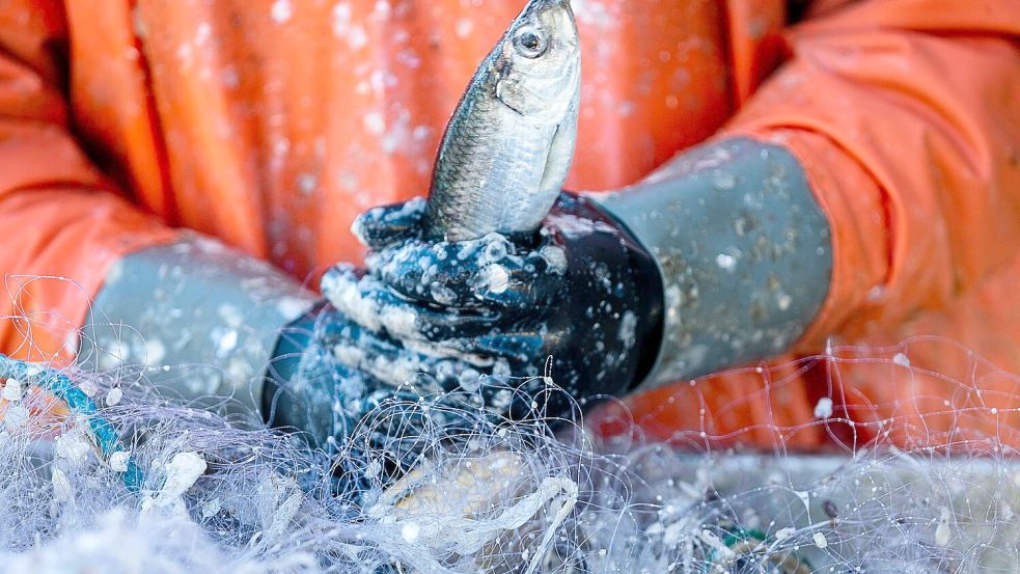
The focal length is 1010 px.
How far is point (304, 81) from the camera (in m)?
0.645
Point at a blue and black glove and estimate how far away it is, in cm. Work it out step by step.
Position in the image: (508, 305)
Endpoints: (322, 287), (661, 321)
Span in pixels = sqrt((661 - 322)**2 + (321 - 287)**2) = 341 px
Physical span ~ 15.7 cm
Depth = focal length * physical span / span in pixels = 1010 * 15.7 / 341 = 46.5 cm
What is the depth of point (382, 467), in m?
0.439
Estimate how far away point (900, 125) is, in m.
0.583
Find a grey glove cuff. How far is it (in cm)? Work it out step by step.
Position in the image: (729, 253)
Endpoints: (729, 365), (732, 139)
Span in pixels = sqrt((732 - 729)**2 + (365 - 139)**2) = 226 px
Physical span ~ 12.4 cm
Depth = focal length * physical span / span in pixels = 1010 * 12.4 / 226 = 55.4 cm
